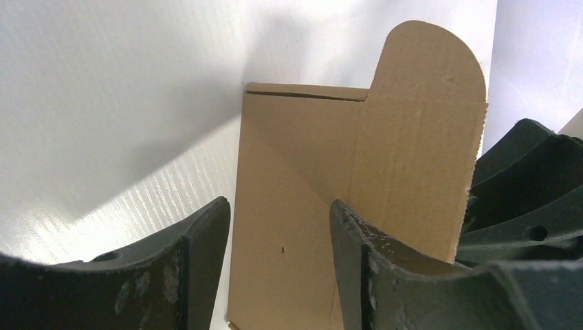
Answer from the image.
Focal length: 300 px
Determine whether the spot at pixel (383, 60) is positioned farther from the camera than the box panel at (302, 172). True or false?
false
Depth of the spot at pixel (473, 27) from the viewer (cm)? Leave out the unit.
42.3
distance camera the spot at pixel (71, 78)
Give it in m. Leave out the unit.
0.128
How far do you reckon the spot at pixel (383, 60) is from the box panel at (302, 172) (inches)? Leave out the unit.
2.7
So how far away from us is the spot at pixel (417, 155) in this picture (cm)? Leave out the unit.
11.9
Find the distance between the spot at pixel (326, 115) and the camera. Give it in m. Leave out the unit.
0.146
